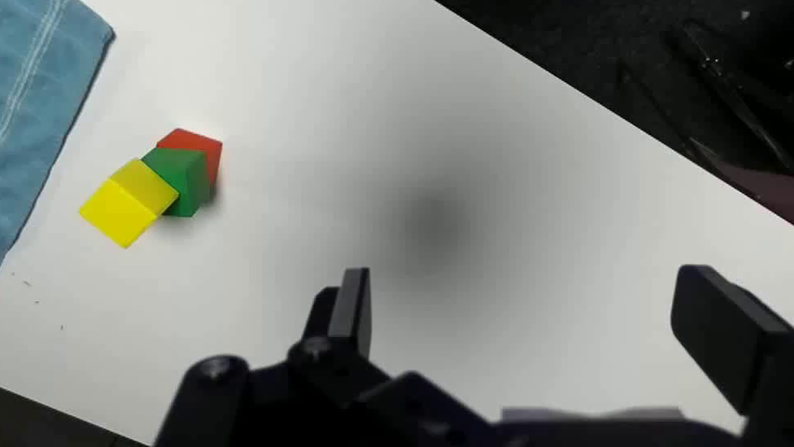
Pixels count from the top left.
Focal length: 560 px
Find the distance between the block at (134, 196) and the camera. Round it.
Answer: 46 cm
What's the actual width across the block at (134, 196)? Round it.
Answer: 7 cm
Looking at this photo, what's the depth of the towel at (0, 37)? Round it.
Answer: 55 cm
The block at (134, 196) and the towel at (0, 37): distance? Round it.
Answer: 26 cm
